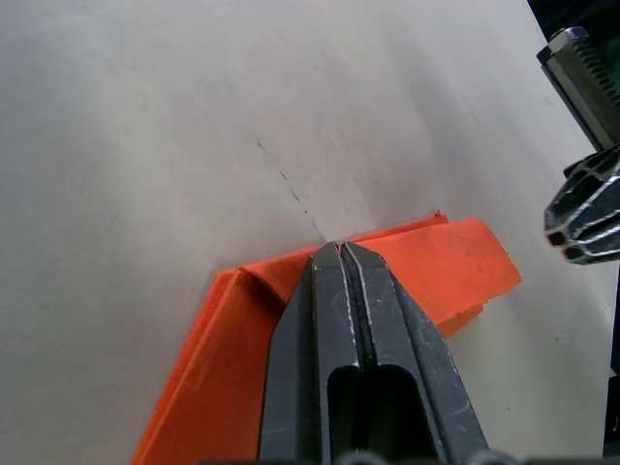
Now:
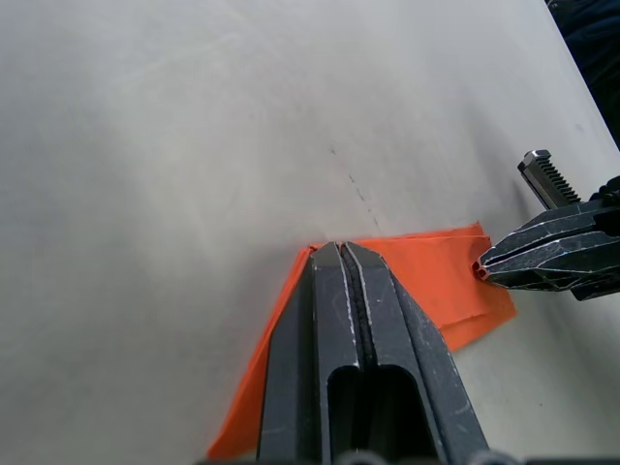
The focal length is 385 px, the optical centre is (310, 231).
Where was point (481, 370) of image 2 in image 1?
hidden
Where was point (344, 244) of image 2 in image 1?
on the gripper
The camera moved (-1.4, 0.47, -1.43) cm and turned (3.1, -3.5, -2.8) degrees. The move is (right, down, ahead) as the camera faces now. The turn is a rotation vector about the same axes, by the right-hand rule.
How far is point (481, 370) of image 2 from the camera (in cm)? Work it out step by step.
Same point in image 1: hidden, so can't triangulate
Depth by eye ~ 12.9 cm
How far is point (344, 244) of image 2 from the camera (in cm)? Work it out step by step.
Same point in image 1: it moves with the camera, so can't triangulate
Depth by eye ~ 8.2 cm
